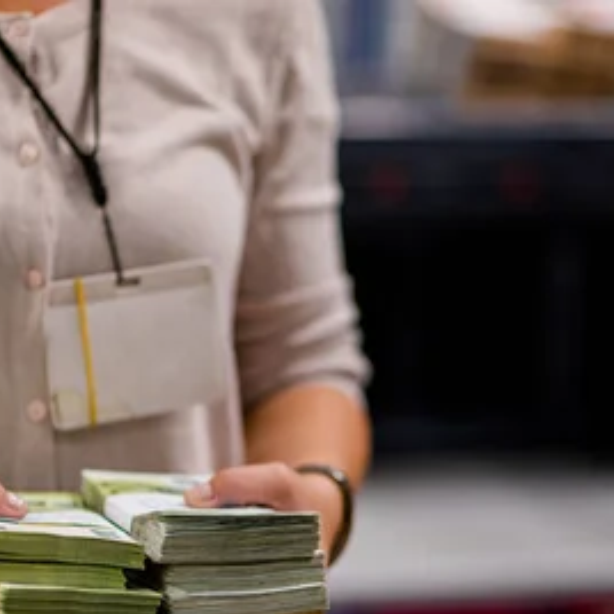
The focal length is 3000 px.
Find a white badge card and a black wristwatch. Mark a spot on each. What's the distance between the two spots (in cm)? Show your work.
White badge card: at (134, 347), depth ~ 155.6 cm
Black wristwatch: at (344, 502), depth ~ 161.6 cm
Gap across the image ~ 13.6 cm
Depth gap = 161.6 - 155.6 = 6.0 cm
Straight-line distance = sqrt(gap across the image**2 + depth gap**2) = sqrt(13.6**2 + 6.0**2) = 14.9 cm
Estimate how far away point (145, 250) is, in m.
1.558
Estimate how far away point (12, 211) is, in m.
1.522
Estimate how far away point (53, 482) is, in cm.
155.6
